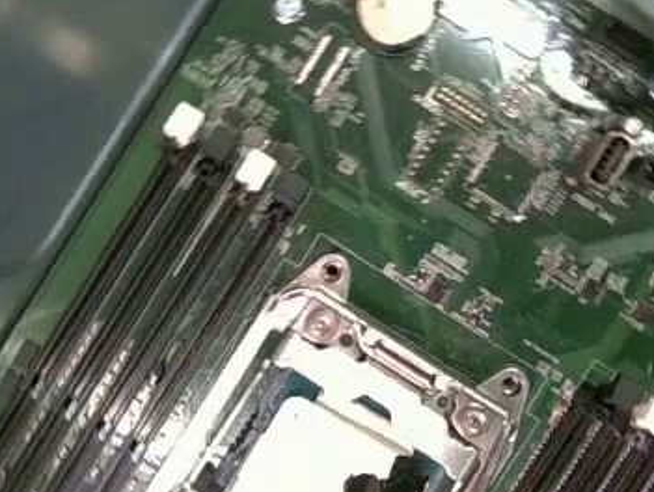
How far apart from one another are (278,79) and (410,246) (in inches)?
2.23

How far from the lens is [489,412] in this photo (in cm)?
19.3

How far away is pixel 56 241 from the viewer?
19.3 centimetres

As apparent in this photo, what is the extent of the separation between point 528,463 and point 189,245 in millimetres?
107

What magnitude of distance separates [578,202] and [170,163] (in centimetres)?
10.8

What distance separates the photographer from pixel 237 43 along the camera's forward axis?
0.194 m

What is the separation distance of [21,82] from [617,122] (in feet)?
0.479

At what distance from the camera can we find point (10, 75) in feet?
0.407

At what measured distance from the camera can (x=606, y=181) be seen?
0.596ft

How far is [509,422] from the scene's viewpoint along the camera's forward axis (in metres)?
0.195

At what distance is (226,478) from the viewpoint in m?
0.196

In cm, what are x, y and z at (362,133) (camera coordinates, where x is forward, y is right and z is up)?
(19.5, 0.9, 3.0)

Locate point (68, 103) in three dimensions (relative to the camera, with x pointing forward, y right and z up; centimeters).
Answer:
(15.3, -5.4, 3.0)

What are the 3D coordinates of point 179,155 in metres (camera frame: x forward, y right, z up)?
(0.187, -0.037, 0.023)

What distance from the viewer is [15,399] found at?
0.650 feet

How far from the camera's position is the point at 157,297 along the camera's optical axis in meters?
0.195

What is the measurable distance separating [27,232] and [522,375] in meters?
0.130

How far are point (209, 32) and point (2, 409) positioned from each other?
0.375 feet
